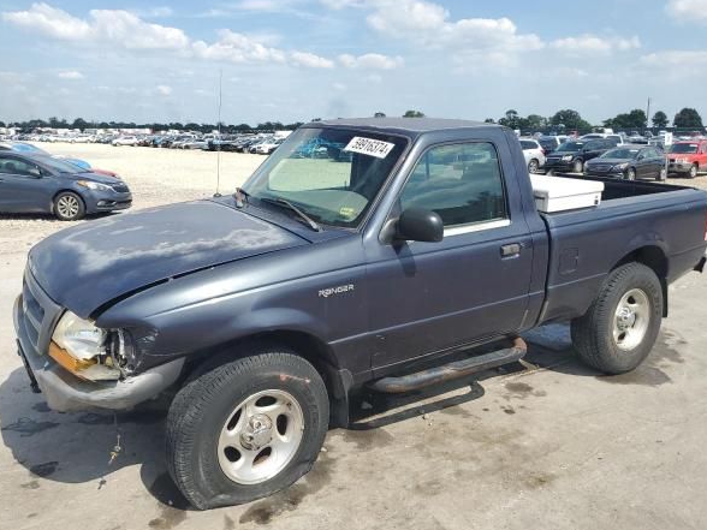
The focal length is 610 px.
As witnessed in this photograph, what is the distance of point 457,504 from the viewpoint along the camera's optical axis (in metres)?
3.26

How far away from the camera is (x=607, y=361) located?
4.86m

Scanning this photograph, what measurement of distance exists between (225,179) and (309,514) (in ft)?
73.3

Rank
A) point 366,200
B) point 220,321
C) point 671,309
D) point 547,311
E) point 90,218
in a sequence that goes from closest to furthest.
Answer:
point 220,321
point 366,200
point 547,311
point 671,309
point 90,218

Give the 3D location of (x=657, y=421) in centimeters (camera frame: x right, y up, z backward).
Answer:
(208, -107, -424)

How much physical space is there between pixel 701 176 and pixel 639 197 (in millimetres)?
26123

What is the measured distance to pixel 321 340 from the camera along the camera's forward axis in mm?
3287

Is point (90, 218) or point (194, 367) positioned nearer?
point (194, 367)

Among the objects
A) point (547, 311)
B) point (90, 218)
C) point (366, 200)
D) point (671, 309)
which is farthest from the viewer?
point (90, 218)

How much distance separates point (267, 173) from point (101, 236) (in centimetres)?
124

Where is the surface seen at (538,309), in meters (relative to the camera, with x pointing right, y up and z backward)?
(1.27, -0.31, -4.26)

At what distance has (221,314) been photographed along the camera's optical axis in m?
2.90

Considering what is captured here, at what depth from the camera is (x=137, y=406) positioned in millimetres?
3000

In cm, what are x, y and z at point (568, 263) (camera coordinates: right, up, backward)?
(150, 1, -431)

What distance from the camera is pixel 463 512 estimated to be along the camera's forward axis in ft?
10.5

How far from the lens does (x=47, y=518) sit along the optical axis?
309 centimetres

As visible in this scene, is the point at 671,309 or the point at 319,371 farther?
the point at 671,309

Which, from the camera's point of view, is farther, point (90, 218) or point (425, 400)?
point (90, 218)

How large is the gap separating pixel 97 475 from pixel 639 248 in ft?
13.6

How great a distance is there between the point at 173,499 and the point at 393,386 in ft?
4.40

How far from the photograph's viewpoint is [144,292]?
2.85 meters

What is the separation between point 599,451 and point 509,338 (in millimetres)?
914

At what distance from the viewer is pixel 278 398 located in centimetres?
324
